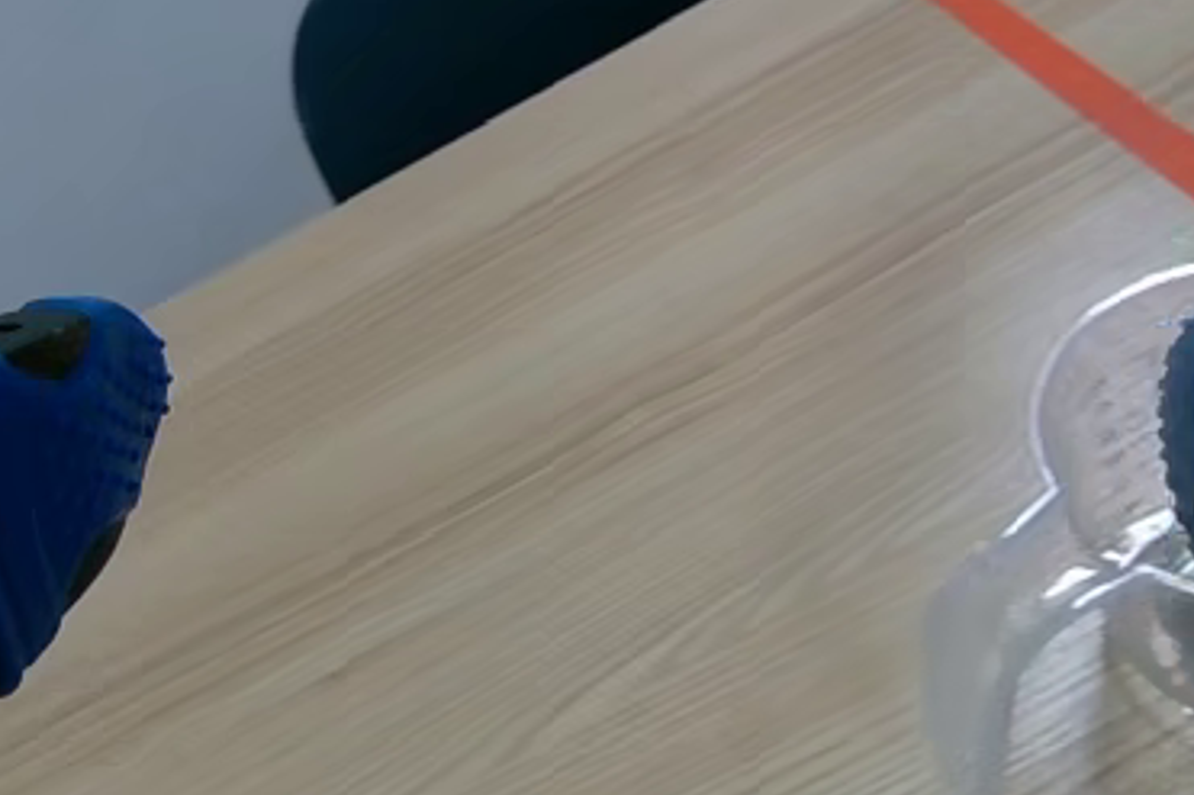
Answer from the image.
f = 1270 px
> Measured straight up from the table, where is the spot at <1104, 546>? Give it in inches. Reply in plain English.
It's 3in up.
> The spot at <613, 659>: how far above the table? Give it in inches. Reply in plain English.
It's 0in up.
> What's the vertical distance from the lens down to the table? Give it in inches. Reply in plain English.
The camera is at 13in.
